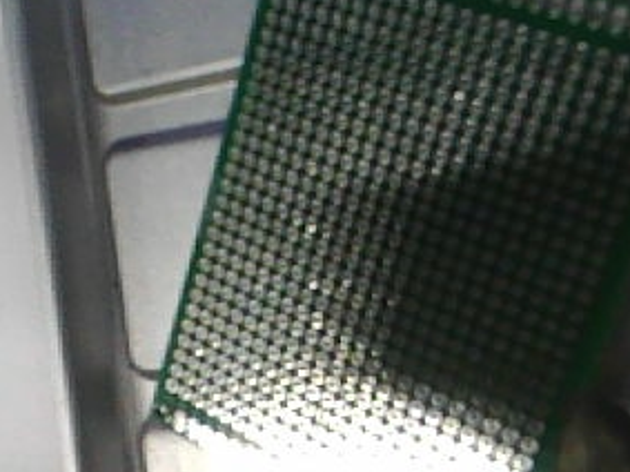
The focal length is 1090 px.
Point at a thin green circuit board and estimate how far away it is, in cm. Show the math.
Location: (455, 128)
Opposite edges: (214, 174), (611, 320)
Apparent span = √((611 - 214)² + (320 - 174)²) = 423 px
Physical span ≈ 5.9 cm
Depth = focal length × physical span / apparent span = 1090 × 5.9 / 423 = 15.2 cm
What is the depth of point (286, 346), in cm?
15.5
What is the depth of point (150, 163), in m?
0.17
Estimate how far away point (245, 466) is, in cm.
16.1
